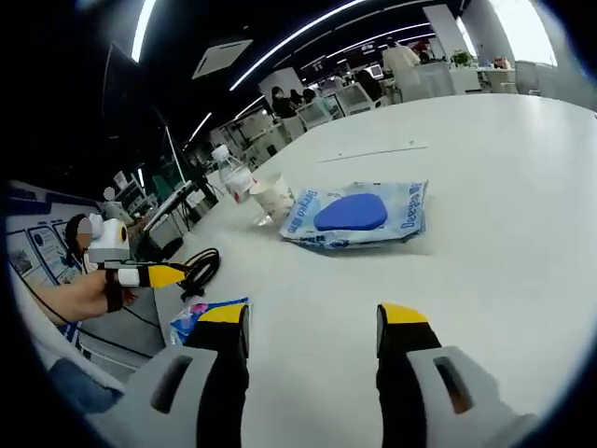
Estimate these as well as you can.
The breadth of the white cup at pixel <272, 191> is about 5 cm.
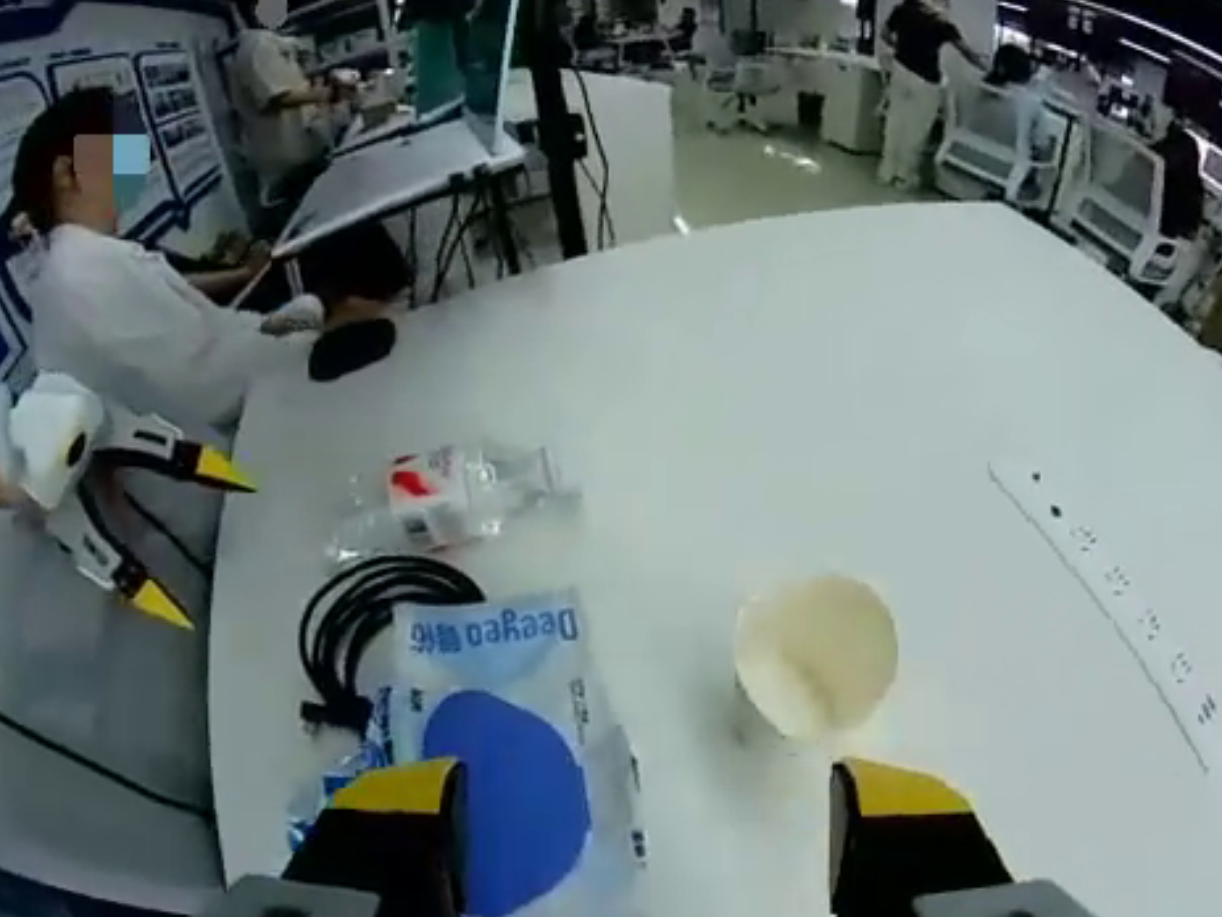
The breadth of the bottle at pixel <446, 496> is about 6 cm.
